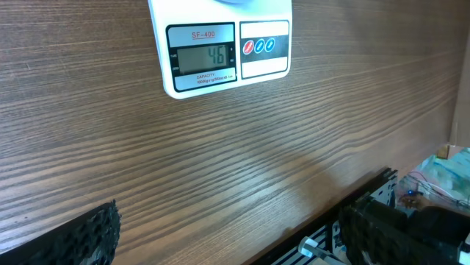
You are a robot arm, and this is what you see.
From the wrist cam's point of view, where is the scale near <224, 39> relative to the gripper's aim, horizontally and vertically? Answer: 0.010m to the left and 0.053m up should do it.
How far ahead of the fingertips, in the direction they point, is the scale near <224, 39>? Answer: The scale near <224, 39> is 0.165m ahead.
Give the horizontal offset in the image from the fingertips to the display near <201, 58>. Answer: Around 0.030m to the left.
The display near <201, 58> - up or down from the gripper's centerline in the wrist image? Answer: Should be up.
How much approach distance remains between the fingertips and the display near <201, 58>? Answer: The display near <201, 58> is 0.150m ahead.
